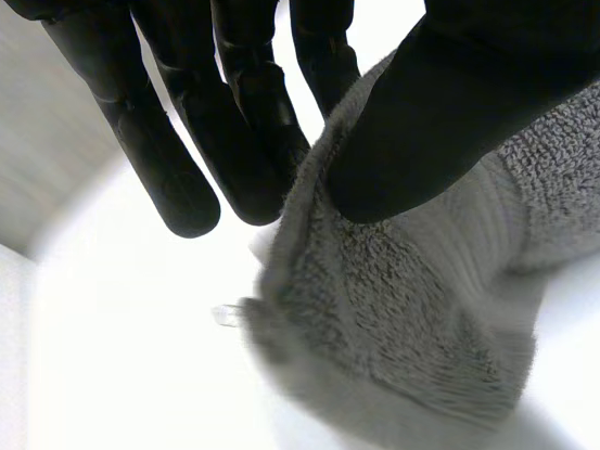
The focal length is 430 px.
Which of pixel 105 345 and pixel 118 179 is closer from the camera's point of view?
pixel 105 345

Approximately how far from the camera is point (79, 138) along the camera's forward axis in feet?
2.183

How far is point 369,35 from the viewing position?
495 mm

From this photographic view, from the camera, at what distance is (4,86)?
592 millimetres

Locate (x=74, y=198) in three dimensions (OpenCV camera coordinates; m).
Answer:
(-0.370, -0.043, 0.701)

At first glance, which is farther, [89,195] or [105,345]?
[89,195]

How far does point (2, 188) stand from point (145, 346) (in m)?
0.416

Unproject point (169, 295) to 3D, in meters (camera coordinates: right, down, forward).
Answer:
(-0.132, 0.072, 0.434)

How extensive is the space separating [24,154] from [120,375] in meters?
0.414

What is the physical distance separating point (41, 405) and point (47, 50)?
46.6 centimetres

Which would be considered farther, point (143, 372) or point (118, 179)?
point (118, 179)

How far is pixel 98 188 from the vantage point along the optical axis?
0.687m

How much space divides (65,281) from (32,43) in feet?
1.076

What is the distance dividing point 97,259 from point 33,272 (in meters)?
0.168

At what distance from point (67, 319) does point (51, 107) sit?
32.0 cm

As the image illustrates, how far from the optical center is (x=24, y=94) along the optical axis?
60.7 centimetres

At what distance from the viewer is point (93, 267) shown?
0.552 metres

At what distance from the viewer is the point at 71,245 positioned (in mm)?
623

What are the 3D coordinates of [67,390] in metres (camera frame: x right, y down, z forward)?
(-0.243, 0.174, 0.444)

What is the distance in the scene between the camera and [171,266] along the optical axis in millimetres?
458

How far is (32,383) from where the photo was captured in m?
0.487
